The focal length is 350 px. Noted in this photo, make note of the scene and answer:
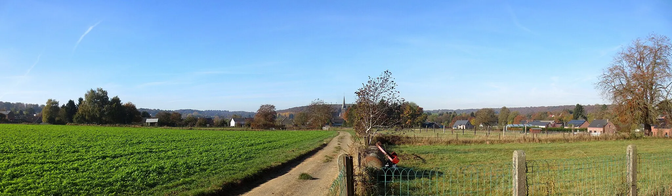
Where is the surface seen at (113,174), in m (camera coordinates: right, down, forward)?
(-7.18, 2.47, 11.25)

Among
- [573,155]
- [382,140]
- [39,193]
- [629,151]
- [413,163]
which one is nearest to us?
[629,151]

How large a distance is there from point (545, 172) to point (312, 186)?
7921mm

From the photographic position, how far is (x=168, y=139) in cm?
3114

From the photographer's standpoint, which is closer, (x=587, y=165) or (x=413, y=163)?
(x=587, y=165)

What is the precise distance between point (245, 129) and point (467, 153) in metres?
53.3

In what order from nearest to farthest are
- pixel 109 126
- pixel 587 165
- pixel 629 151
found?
pixel 629 151 → pixel 587 165 → pixel 109 126

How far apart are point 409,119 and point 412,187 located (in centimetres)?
1641

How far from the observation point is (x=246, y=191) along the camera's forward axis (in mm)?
10133

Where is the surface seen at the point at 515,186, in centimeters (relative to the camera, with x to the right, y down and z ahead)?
(268, 133, 520)

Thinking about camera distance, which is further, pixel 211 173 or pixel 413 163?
pixel 413 163

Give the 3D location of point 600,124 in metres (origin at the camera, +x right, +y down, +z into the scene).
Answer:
(57.07, 5.65, 75.06)

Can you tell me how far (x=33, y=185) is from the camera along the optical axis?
30.5 feet

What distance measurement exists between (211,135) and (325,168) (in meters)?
29.9

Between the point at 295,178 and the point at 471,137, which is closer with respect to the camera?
the point at 295,178

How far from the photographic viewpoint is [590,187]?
26.9 feet

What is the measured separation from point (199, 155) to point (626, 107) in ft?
127

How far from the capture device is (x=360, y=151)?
11461mm

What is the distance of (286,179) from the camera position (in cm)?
1195

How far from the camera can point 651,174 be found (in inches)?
408

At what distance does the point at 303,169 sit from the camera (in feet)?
47.0

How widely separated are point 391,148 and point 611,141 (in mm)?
21738

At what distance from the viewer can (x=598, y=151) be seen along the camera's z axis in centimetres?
2152
